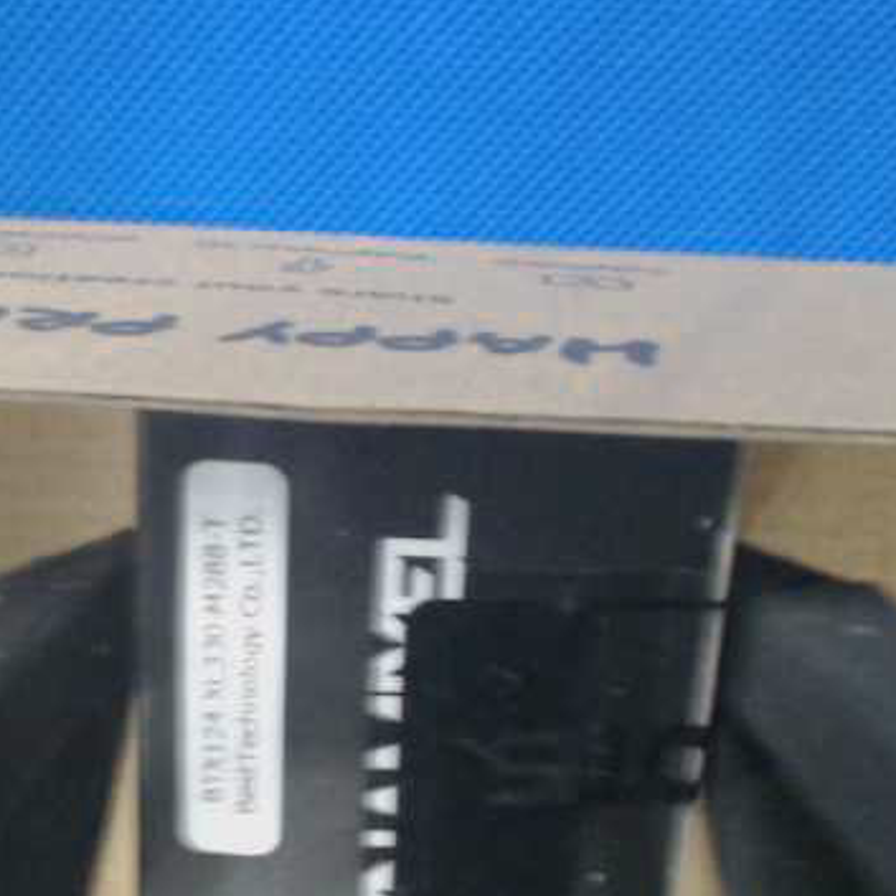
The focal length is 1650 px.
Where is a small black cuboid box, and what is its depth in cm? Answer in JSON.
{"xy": [432, 643], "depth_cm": 12.7}
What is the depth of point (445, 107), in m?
0.163
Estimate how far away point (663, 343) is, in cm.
12.8
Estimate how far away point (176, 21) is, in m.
0.161
